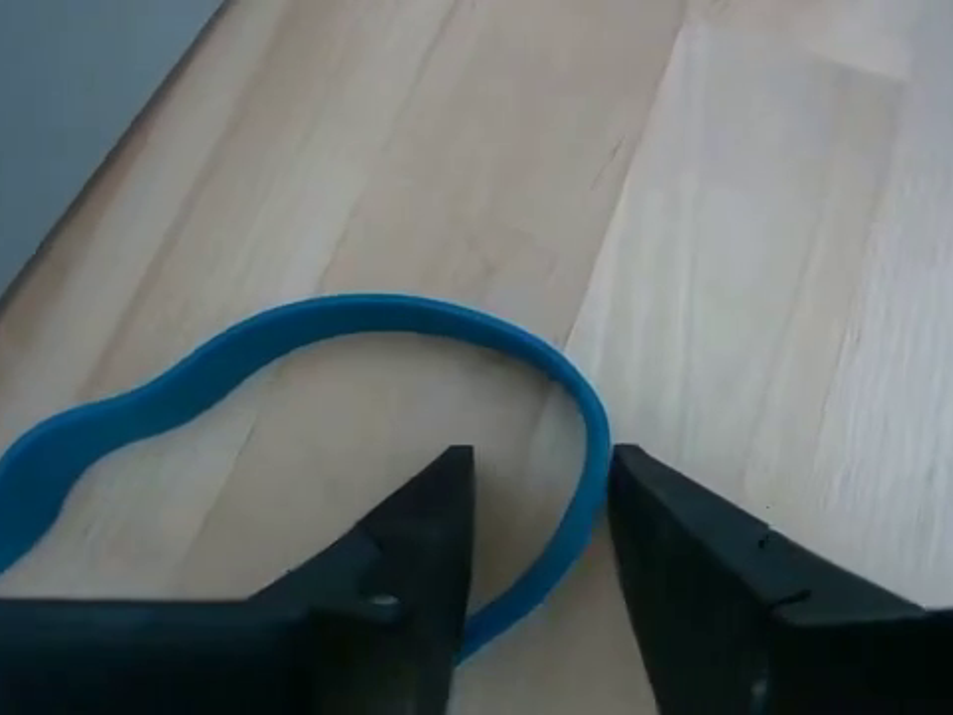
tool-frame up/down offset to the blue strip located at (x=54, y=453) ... Up 0.6cm.
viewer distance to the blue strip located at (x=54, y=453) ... 10.5cm.
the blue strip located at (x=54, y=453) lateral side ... Left.
